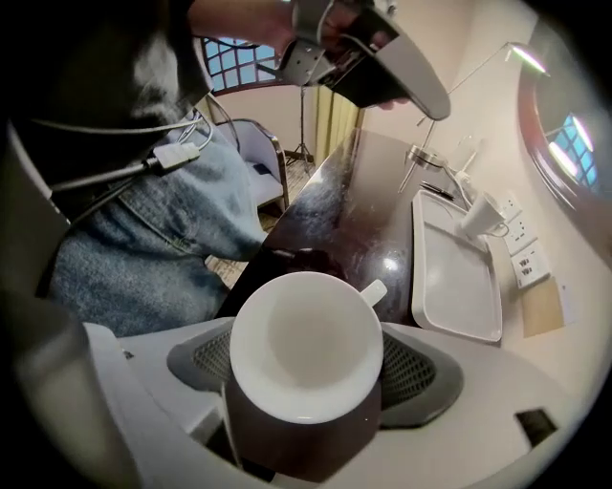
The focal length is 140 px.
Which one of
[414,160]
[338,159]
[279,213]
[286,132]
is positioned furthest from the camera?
[286,132]

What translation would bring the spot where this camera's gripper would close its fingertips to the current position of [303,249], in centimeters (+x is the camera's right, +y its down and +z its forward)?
(-0.1, -5.0, 12.2)

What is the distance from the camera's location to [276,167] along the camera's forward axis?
86.1 centimetres

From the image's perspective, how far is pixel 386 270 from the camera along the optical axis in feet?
0.700

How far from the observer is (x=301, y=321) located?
0.097m

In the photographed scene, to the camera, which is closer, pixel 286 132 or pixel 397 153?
pixel 397 153

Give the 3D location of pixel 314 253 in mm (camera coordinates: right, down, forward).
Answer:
(9, 9, 226)

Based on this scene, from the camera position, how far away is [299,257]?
0.727 ft

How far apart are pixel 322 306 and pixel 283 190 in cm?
101.4

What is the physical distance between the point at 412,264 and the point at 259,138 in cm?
111.0

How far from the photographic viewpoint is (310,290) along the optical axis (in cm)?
10.1

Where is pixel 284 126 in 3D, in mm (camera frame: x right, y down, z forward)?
(-293, -1480, 1428)

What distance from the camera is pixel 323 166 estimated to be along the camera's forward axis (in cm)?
36.8

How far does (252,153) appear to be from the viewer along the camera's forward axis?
0.976m

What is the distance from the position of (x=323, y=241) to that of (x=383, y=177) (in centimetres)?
28.9

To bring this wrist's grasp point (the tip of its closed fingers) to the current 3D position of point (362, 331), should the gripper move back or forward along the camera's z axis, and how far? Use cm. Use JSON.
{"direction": "back", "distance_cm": 2.0}

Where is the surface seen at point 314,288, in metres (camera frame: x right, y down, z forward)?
(0.004, 0.030, 0.101)

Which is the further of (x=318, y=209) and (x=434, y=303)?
(x=318, y=209)

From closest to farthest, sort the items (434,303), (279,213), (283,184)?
(434,303), (283,184), (279,213)

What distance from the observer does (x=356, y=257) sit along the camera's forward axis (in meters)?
0.224

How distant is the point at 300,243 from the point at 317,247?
29 millimetres

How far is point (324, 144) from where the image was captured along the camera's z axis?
1.304 metres

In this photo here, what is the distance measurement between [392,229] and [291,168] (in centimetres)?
173.4

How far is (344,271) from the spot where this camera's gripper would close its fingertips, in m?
0.123

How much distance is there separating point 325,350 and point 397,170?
0.510m

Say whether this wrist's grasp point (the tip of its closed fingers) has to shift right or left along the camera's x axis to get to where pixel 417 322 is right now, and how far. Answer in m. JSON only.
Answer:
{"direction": "right", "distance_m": 0.164}

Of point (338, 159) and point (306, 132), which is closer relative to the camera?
point (338, 159)
